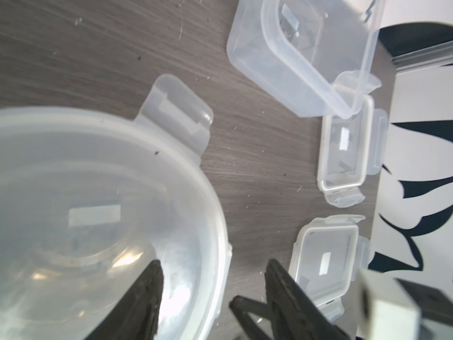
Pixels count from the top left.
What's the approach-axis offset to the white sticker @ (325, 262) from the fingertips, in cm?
17.6 cm ahead.
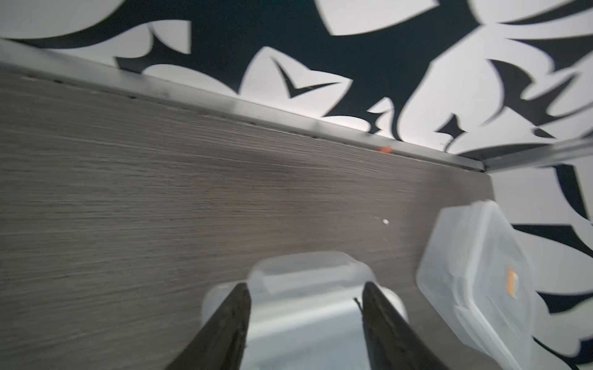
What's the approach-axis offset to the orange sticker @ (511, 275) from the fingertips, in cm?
15.9 cm ahead.
